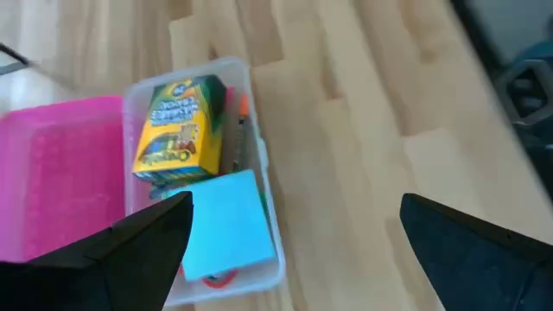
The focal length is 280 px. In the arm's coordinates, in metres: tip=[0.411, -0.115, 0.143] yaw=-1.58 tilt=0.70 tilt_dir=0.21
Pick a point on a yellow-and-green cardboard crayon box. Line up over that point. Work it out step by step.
Yellow-and-green cardboard crayon box: at (181, 138)
Going straight down, the gripper lands at: (320, 233)
Error right in the image: about -0.114 m
Error up in the image: about 0.078 m
Image right, in the arm's axes = (cos(yaw), sin(yaw)) = (cos(-1.58), sin(-1.58)) = (-0.009, -1.000)
Image up, in the arm's axes = (-sin(yaw), cos(yaw)) = (1.000, -0.009)
Move = error right * image right + error up * image up = -0.114 * (-0.009, -1.000) + 0.078 * (1.000, -0.009) = (0.079, 0.113) m
New position = tip + move = (0.411, -0.115) + (0.079, 0.113) = (0.490, -0.002) m
Distance to move = sqrt(0.079^2 + 0.113^2) = 0.138 m
Lined up already (within 0.02 m)? 0.138 >= 0.02, so no
